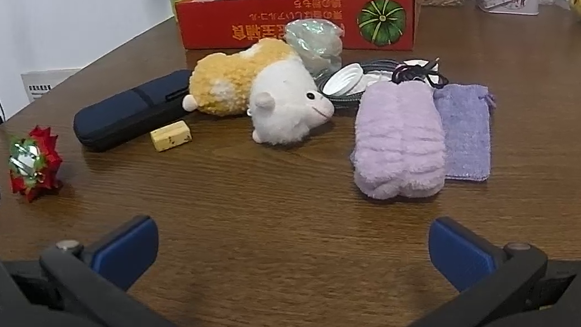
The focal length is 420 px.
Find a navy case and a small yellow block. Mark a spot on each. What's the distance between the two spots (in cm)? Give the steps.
Navy case: pixel (132, 110), depth ≈ 35.5 cm
Small yellow block: pixel (171, 136), depth ≈ 33.3 cm
Difference across the image ≈ 5.0 cm
Depth difference = 35.5 − 33.3 = 2.2 cm
Total distance = √(difference across the image² + depth difference²) = √(5.0² + 2.2²) = 5.5 cm
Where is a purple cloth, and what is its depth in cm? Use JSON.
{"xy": [464, 132], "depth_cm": 29.5}
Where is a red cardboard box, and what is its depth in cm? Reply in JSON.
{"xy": [247, 19], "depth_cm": 52.6}
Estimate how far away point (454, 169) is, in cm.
26.0
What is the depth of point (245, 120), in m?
0.365
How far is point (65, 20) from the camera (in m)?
1.052
